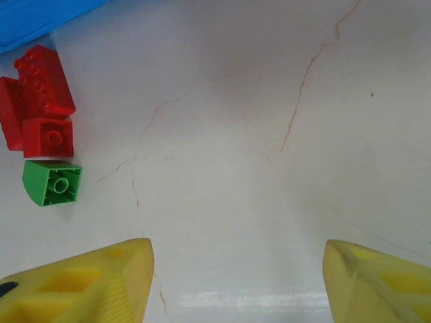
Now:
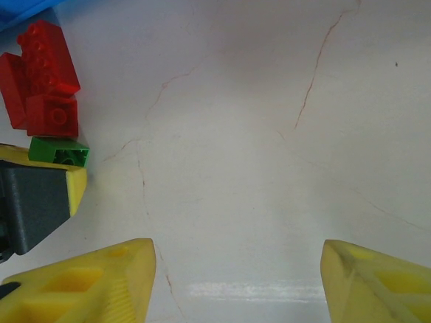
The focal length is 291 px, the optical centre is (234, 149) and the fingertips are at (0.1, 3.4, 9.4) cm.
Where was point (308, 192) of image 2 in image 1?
[293, 212]
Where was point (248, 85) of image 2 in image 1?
[236, 111]
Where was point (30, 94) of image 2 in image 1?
[27, 117]
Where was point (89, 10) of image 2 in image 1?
[85, 36]
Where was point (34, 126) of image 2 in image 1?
[30, 148]
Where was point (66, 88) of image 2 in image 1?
[61, 110]
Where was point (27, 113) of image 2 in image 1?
[24, 135]
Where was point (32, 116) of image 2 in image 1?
[28, 138]
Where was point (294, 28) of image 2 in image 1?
[278, 58]
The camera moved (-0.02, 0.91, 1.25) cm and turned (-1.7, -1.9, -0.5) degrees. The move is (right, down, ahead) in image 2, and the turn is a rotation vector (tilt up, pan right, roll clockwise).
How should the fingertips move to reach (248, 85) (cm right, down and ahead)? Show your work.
In image 1: (236, 111)
Lens distortion: small
Without the rotation = (236, 111) rotated by (1.7, 1.9, 0.5) degrees = (246, 102)
Shift in y = 102 − 85 = 17 px
Pixels from centre = 102 − 149 = -47 px
Depth = (focal length × move down − pixels from centre × move ahead) ÷ shift = (291 × 0.91 − (-47) × 1.25) ÷ 17 = (264.81 − (-58.75)) ÷ 17 = 323.56 ÷ 17 = 19.0 cm
Right of the camera = (x − centre x) × depth ÷ focal length = (248 − 234) × 19.0 ÷ 291 = 0.9 cm
Down from the camera = (y − centre y) × depth ÷ focal length = (85 − 149) × 19.0 ÷ 291 = -4.2 cm
From the fingertips = (right, down, depth) − fingertips = (0.9, -4.2, 19.0) − (0.1, 3.4, 9.4) = (0.8, -7.6, 9.6) cm
Would closing now pinch that exact spot? no
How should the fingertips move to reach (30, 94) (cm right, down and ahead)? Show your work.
In image 1: (27, 117)
Lens distortion: small
Without the rotation = (27, 117) rotated by (1.7, 1.9, 0.5) degrees = (41, 107)
Shift in y = 107 − 94 = 13 px
Pixels from centre = 107 − 149 = -42 px
Depth = (focal length × move down − pixels from centre × move ahead) ÷ shift = (291 × 0.91 − (-42) × 1.25) ÷ 13 = (264.81 − (-52.5)) ÷ 13 = 317.31 ÷ 13 = 24.4 cm
Right of the camera ≈ -17.3 cm
Down from the camera ≈ -4.7 cm
From the fingertips = (right, down, depth) − fingertips = (-17.3, -4.7, 24.4) − (0.1, 3.4, 9.4) = (-17.4, -8.1, 15.0) cm
Would closing now pinch that exact spot? no
